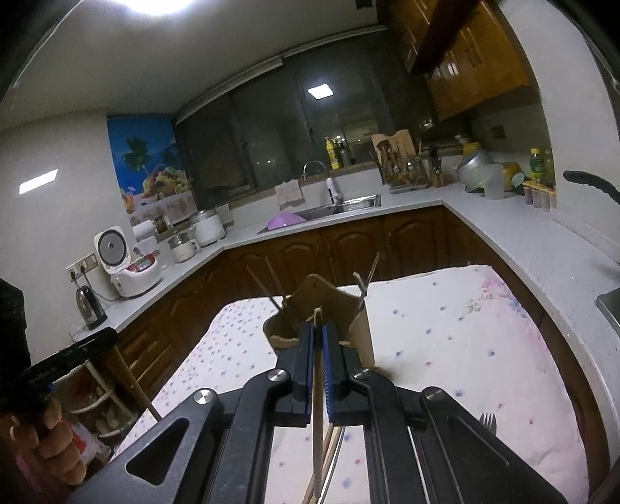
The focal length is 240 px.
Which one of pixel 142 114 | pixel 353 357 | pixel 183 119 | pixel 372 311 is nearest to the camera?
pixel 353 357

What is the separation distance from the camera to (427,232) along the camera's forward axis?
118.6 centimetres

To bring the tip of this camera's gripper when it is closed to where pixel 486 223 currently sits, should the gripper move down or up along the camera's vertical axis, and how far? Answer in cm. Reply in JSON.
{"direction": "up", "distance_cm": 18.1}

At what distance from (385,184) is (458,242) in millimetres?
731

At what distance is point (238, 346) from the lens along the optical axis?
542 mm

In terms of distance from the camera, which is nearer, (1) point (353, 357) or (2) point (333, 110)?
(1) point (353, 357)

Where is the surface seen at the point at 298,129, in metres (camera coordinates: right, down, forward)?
(-0.137, -1.151, 1.783)

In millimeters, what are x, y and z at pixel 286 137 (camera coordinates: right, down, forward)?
(-247, -1103, 1839)

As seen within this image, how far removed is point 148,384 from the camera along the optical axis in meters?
0.852

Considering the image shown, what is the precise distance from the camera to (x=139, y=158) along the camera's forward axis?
1543mm

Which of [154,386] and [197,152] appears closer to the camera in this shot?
[154,386]

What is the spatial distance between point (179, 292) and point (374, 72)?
6.953 feet

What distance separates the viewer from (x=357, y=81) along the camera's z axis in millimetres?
1485

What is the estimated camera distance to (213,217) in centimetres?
177.5

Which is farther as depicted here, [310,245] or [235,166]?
[235,166]

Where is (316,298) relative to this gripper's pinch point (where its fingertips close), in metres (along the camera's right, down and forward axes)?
(0.001, 0.014, 0.235)

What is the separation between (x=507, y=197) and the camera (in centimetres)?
82.6

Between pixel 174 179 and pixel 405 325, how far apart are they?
2.399m

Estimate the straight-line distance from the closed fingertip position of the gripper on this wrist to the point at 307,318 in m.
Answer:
0.258

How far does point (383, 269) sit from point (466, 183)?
69.4 cm

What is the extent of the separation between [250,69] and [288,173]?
43.57 inches

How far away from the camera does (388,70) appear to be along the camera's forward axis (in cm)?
136.7

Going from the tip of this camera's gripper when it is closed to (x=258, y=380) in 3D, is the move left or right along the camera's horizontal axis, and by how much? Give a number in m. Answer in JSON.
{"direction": "left", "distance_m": 0.021}

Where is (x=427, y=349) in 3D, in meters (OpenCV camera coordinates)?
(0.199, 0.148, 0.370)

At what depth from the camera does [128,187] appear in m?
1.454

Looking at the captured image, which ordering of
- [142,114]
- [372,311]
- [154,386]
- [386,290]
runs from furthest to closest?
[142,114] > [154,386] > [386,290] > [372,311]

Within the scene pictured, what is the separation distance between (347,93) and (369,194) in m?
0.882
